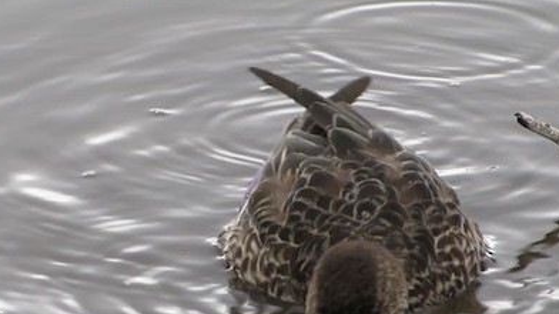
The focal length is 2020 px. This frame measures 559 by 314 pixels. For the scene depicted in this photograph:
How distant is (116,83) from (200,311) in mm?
3075

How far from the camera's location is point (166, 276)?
35.8 ft

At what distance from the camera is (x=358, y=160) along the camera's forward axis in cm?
1089

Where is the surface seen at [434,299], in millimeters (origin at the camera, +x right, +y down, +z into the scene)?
(817, 749, 10660)

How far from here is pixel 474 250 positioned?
10917 millimetres

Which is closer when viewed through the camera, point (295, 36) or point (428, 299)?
point (428, 299)

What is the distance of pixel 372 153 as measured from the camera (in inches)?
434

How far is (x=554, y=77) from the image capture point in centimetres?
1312

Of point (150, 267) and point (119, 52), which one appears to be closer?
point (150, 267)

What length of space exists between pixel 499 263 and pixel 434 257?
53cm

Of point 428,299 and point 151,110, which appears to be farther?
point 151,110

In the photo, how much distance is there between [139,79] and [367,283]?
3.66 m

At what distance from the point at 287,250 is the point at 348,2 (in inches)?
155

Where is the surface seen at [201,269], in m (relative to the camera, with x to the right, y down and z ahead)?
(-0.43, 0.61, 11.09)

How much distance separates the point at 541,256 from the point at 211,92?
2.96 m

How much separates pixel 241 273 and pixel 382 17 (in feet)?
12.0

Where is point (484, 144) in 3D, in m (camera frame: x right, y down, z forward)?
(1.25, -0.07, 12.28)

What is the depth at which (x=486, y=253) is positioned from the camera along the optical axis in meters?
11.1

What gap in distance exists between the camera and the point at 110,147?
1240 centimetres

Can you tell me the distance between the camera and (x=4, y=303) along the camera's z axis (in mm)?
10534

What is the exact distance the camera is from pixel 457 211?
1094cm
